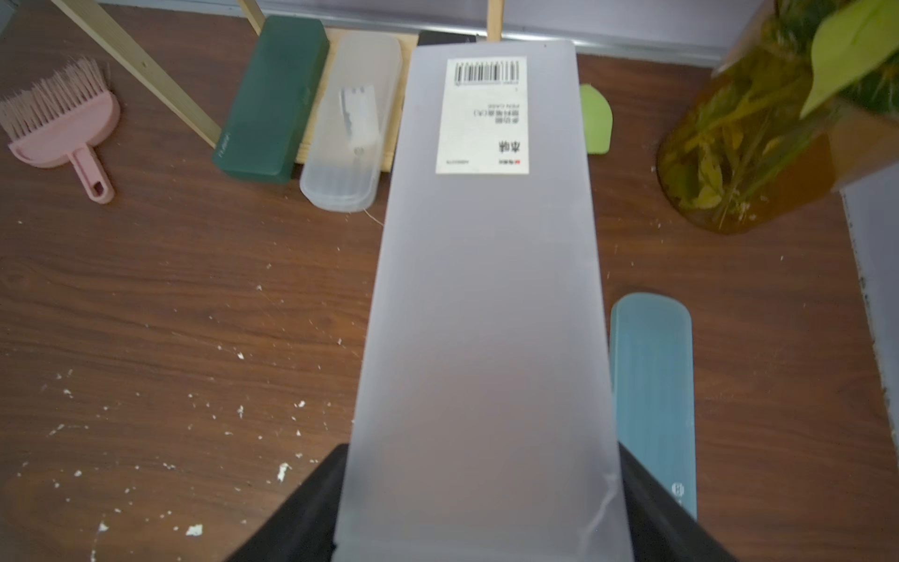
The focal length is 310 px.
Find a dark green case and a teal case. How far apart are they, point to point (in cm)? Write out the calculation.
Dark green case: pixel (254, 155), depth ≈ 34.7 cm
Teal case: pixel (651, 346), depth ≈ 31.5 cm
Gap in the image plane ≈ 45.9 cm
Depth gap = 34.7 - 31.5 = 3.2 cm
Straight-line distance = √(gap in the image plane² + depth gap²) = √(45.9² + 3.2²) = 46.0 cm
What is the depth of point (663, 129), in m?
0.41
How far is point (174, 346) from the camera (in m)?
0.33
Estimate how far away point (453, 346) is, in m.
0.10
